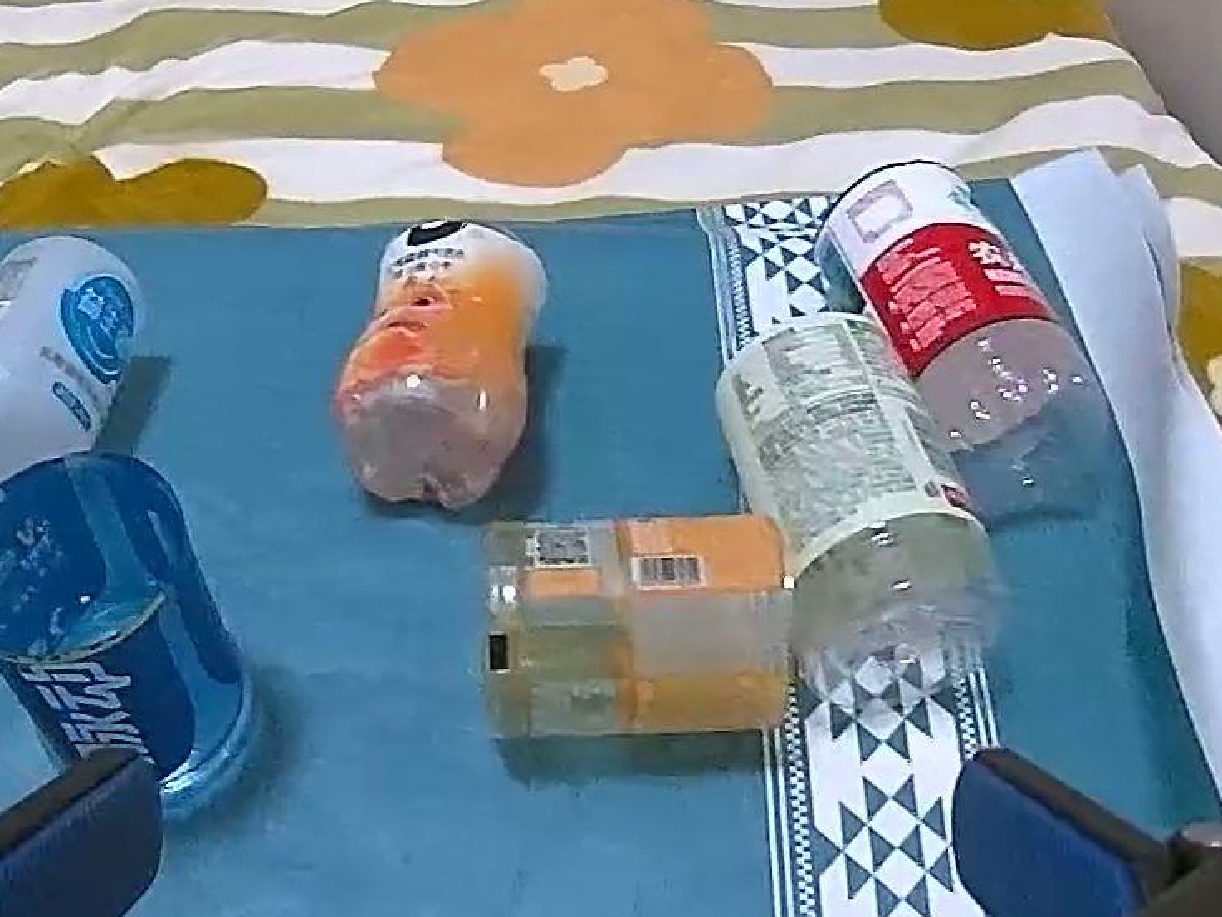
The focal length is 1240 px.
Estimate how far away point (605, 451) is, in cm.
40.9
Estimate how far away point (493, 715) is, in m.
0.31
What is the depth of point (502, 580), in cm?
30.8
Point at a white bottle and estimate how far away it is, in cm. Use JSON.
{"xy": [25, 386], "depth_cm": 36.2}
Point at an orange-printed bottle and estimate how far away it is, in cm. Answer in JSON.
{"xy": [615, 625], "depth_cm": 30.2}
